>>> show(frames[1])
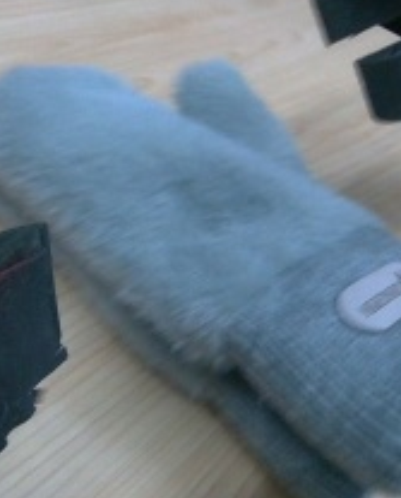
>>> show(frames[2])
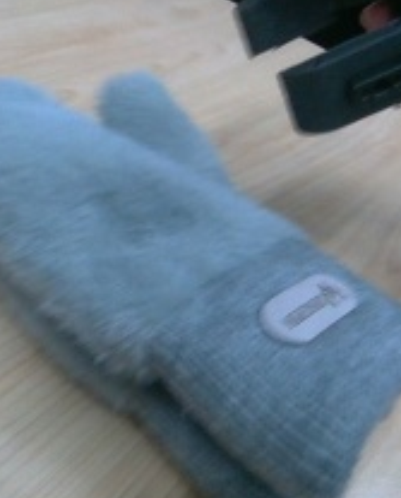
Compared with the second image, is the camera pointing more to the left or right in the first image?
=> left
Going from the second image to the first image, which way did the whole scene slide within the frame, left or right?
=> right
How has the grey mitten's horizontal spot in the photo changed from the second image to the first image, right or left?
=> right
